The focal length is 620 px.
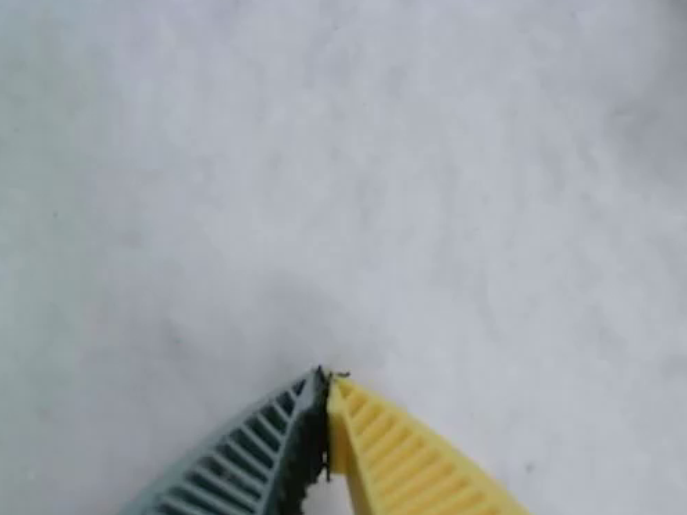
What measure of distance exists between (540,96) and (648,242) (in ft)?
0.133

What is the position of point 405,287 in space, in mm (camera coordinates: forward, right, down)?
(138, 14, 7)

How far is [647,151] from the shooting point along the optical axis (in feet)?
0.452

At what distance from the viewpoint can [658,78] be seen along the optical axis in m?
0.142

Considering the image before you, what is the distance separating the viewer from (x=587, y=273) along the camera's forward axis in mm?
135

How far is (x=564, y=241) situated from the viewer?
0.137 m

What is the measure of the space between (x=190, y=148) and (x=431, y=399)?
7.9cm

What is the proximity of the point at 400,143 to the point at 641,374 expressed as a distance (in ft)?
0.239

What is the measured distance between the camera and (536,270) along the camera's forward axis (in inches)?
5.37

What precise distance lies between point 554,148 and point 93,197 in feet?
0.345

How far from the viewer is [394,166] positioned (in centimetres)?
14.2

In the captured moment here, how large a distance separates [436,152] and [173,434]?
86 millimetres

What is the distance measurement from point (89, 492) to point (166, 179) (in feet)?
0.234

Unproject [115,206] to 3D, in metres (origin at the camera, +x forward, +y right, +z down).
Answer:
(0.146, -0.052, -0.011)

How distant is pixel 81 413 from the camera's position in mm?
140

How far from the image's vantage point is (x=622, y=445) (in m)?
0.129

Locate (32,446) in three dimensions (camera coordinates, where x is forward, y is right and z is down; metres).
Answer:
(0.140, -0.069, 0.042)

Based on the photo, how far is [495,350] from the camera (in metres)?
0.134
